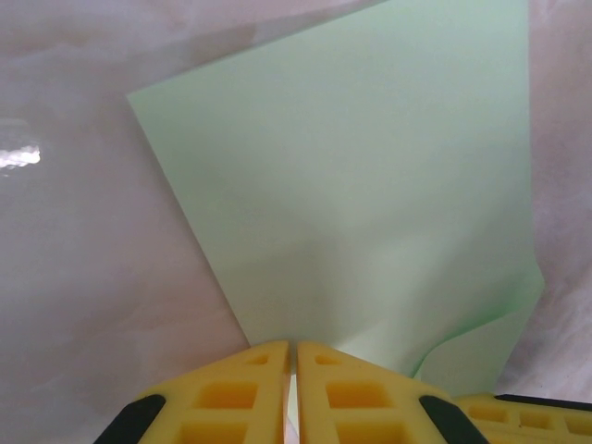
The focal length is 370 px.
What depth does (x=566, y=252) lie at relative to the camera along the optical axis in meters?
0.128

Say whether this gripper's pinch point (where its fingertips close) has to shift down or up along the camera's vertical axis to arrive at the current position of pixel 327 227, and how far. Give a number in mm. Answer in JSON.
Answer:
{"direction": "up", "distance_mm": 34}

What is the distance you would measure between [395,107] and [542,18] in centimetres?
4.8

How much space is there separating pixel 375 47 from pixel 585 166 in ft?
0.295

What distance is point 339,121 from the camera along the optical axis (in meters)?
0.078

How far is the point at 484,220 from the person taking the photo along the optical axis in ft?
0.346

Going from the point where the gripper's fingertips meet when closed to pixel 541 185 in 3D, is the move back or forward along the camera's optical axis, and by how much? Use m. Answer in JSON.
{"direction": "forward", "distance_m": 0.018}

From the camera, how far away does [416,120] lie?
85 millimetres

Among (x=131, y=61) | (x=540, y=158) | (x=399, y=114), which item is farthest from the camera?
(x=540, y=158)

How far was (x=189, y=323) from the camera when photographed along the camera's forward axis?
0.080 m

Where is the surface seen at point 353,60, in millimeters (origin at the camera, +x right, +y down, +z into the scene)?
(13, -34, 75)

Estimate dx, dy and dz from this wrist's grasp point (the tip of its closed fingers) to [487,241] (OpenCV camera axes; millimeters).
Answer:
(59, -29, 15)

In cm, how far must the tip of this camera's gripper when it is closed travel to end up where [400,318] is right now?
3.4

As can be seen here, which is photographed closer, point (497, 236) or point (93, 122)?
point (93, 122)

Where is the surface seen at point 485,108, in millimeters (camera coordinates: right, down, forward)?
(50, -30, 93)

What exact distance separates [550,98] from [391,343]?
0.273 feet

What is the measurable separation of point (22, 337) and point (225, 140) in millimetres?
53

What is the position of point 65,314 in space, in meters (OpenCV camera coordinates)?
(-0.043, 0.017, 0.069)

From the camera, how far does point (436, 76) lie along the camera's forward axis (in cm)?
8.4

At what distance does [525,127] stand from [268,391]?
97mm

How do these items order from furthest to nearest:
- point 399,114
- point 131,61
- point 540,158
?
point 540,158, point 399,114, point 131,61

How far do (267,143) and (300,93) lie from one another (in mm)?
12

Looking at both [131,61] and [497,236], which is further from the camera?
[497,236]

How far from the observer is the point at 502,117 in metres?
0.096

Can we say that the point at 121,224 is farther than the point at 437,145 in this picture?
No

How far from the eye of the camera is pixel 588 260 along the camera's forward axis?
0.136 metres

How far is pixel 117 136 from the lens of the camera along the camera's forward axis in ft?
0.206
